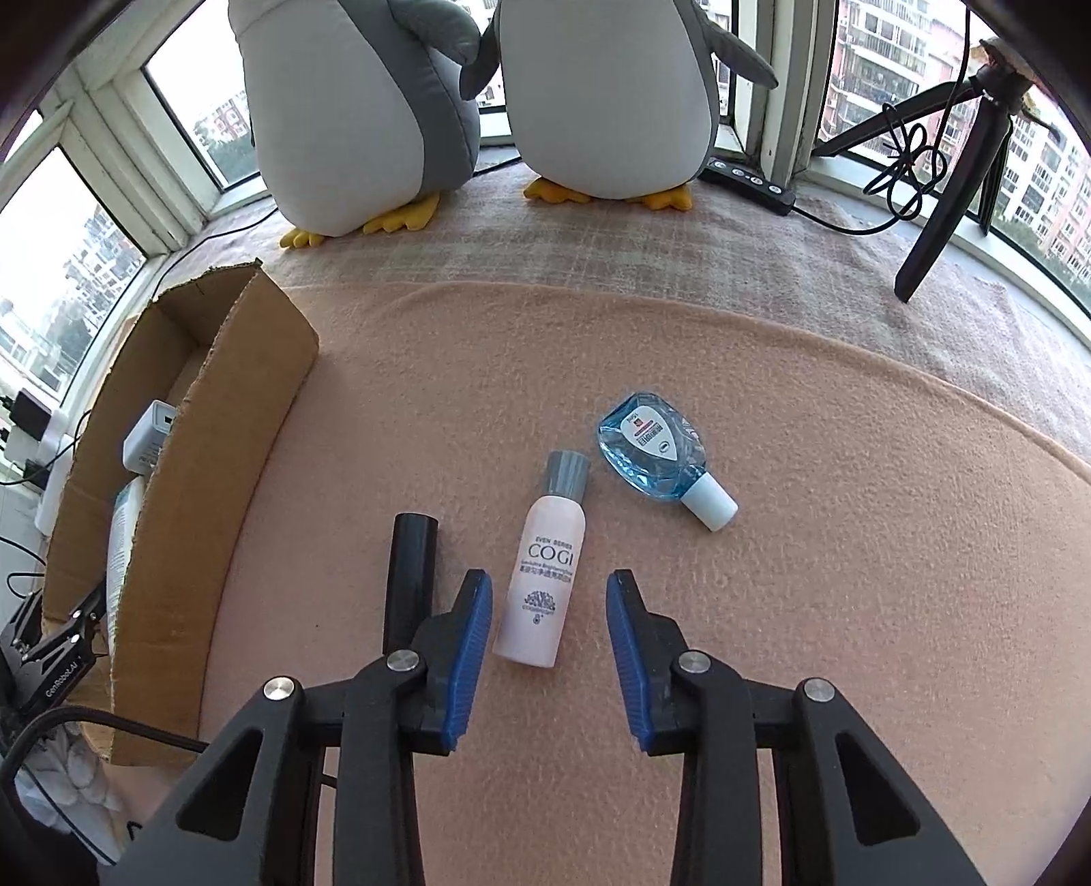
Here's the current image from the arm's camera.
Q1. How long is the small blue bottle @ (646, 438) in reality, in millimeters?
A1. 55

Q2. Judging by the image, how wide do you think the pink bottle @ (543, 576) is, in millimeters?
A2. 19

